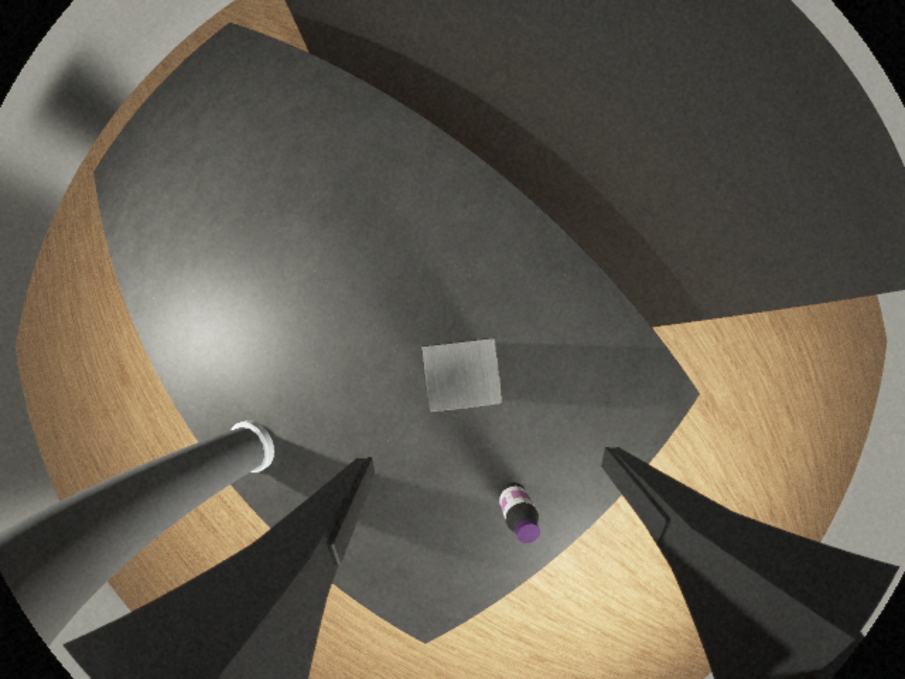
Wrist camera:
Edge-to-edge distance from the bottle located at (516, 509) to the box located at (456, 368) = 16.0 centimeters
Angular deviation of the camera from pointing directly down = 2°
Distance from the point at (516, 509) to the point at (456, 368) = 22.1 centimeters
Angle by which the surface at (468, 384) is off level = 0°
